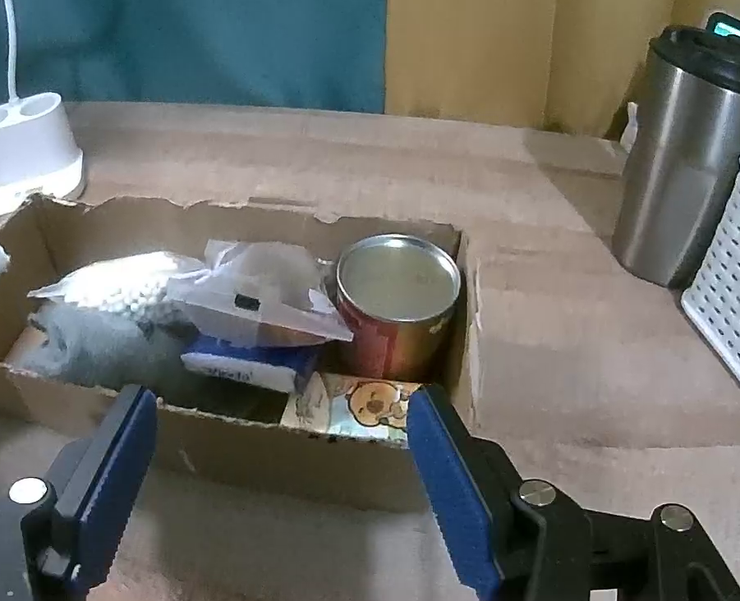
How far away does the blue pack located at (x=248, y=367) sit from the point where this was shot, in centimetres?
21.2 cm
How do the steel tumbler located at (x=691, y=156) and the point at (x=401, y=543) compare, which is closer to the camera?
the point at (x=401, y=543)
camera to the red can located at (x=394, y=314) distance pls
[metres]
0.208 m
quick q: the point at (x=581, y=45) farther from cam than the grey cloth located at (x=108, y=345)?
yep
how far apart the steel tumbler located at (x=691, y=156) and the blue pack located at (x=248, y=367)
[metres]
0.279 m
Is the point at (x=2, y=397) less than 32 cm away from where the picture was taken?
yep
